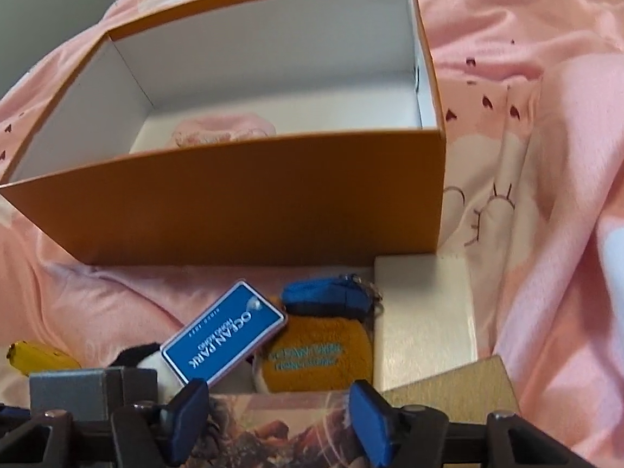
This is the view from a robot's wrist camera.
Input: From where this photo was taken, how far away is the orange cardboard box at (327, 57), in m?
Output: Somewhere near 0.338 m.
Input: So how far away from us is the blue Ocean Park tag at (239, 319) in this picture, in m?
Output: The camera is 0.206 m from the blue Ocean Park tag at (239, 319).
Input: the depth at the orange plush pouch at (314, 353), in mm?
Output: Close to 198 mm.
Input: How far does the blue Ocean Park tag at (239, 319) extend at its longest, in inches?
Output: That's around 2.3 in.
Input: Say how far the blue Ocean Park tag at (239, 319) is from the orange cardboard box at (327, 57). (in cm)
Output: They're about 27.8 cm apart.
